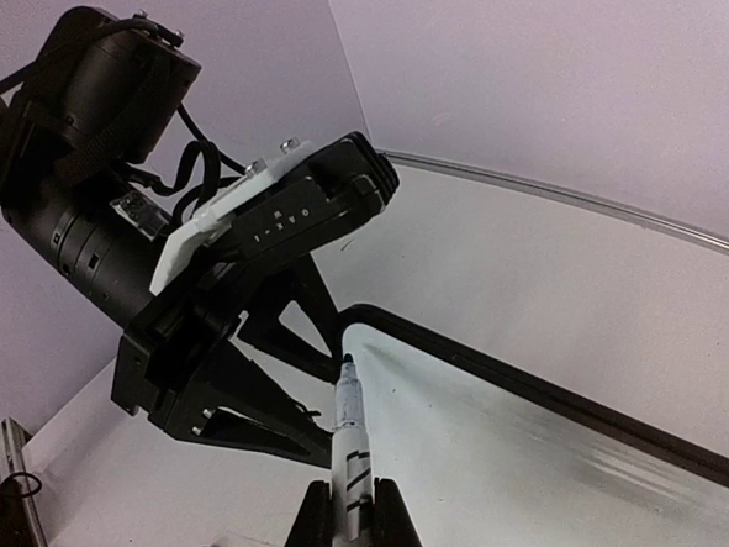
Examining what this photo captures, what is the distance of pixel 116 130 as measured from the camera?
147 millimetres

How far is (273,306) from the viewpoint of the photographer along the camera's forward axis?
0.211m

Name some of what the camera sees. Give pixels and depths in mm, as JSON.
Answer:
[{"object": "white marker", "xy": [352, 435], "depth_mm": 105}]

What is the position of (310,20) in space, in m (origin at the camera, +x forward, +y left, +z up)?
(0.582, 0.083, 0.396)

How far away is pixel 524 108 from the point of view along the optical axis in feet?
1.658

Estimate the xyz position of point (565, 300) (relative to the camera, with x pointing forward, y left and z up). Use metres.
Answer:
(0.386, -0.198, -0.026)

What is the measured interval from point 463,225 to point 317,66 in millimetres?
354

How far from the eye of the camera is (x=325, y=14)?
59.7cm

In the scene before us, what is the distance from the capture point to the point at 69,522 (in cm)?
32.1

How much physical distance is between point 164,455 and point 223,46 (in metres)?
0.510

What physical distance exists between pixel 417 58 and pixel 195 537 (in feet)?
2.118

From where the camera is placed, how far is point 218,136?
1.796ft

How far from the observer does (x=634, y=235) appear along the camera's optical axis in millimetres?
420

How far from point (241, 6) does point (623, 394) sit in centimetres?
63.8

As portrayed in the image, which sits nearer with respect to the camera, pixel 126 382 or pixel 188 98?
pixel 126 382

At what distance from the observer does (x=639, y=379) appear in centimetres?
30.2

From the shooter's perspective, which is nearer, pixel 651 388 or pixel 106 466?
pixel 651 388

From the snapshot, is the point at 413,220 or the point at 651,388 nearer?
the point at 651,388
